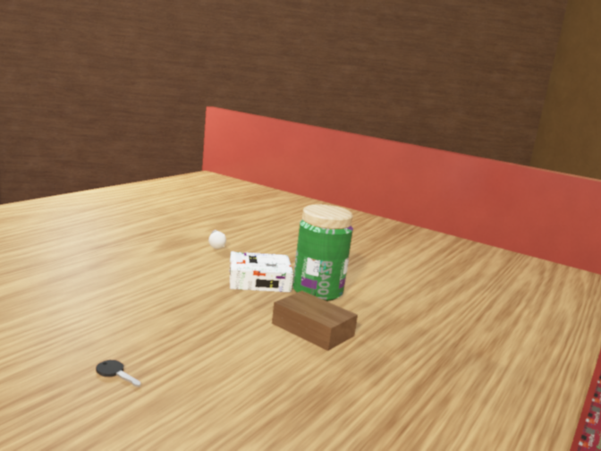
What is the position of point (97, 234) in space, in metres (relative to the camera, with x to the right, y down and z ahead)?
(-0.328, 0.015, 0.924)

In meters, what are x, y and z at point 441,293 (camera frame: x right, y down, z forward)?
(0.207, 0.099, 0.858)

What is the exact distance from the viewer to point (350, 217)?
2.488 feet

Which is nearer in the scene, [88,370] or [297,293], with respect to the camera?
[88,370]

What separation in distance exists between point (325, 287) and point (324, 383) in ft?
0.642

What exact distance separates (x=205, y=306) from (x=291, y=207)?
1.736ft

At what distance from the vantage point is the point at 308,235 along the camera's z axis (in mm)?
753

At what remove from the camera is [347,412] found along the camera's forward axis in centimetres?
54.5

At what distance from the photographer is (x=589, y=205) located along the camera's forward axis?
101.6 centimetres

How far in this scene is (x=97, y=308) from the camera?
0.683 meters

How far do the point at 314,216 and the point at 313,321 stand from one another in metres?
0.151

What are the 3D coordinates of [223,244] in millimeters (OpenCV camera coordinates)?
(-123, 31, 917)

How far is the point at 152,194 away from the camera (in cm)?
119.3

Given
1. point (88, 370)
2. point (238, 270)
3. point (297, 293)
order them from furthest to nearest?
point (238, 270)
point (297, 293)
point (88, 370)

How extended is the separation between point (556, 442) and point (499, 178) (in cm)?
63.2

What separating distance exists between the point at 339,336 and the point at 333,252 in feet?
0.420

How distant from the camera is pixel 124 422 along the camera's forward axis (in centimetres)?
49.0

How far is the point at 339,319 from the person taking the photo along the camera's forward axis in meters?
0.668

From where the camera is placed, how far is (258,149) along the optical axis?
1.368 meters

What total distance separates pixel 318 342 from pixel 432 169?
0.601 metres

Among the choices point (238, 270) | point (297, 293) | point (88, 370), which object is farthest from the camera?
point (238, 270)

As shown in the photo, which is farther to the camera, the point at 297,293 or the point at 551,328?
the point at 551,328
